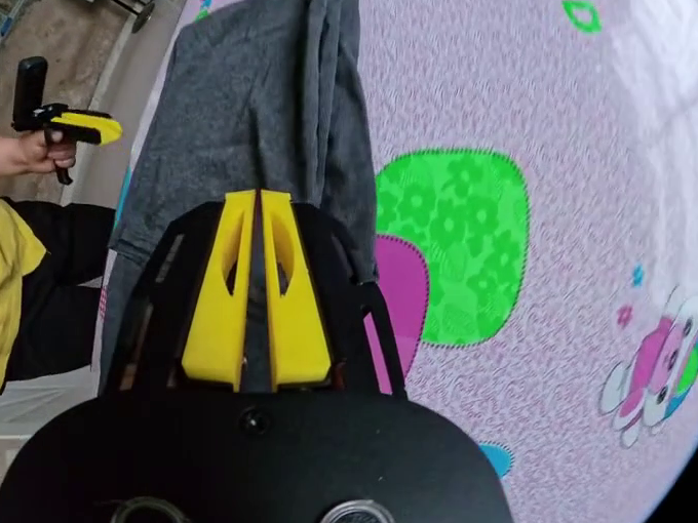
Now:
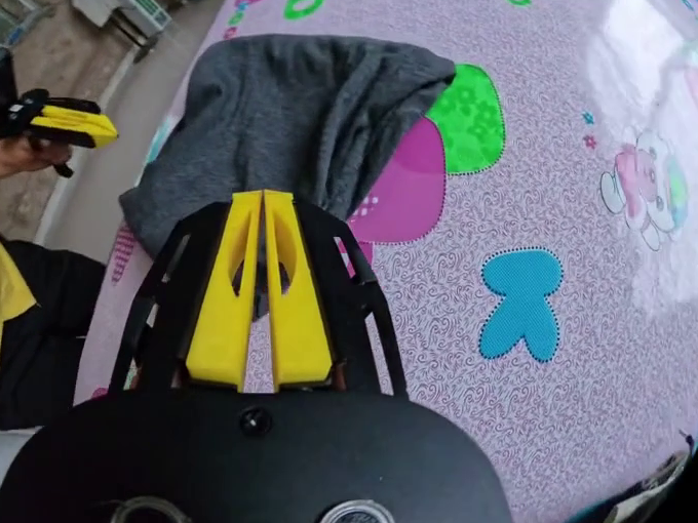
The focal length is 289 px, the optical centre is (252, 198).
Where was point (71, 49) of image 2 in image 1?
[65, 29]
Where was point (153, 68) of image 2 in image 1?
[153, 35]
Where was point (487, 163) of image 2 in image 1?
[476, 340]
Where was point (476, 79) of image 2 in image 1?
[505, 186]
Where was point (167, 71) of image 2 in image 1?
[166, 41]
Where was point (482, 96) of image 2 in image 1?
[506, 223]
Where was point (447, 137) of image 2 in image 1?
[434, 290]
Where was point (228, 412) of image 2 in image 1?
on the gripper
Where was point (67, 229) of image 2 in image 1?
hidden
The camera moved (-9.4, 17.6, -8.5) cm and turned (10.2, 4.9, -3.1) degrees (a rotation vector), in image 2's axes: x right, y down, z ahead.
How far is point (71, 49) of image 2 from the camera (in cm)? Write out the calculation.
Match in image 1: (65, 29)
Lens distortion: too large to triangulate
Estimated depth: about 247.8 cm
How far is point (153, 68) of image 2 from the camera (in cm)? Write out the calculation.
Match in image 1: (153, 35)
Lens distortion: too large to triangulate
Estimated depth: about 264.4 cm
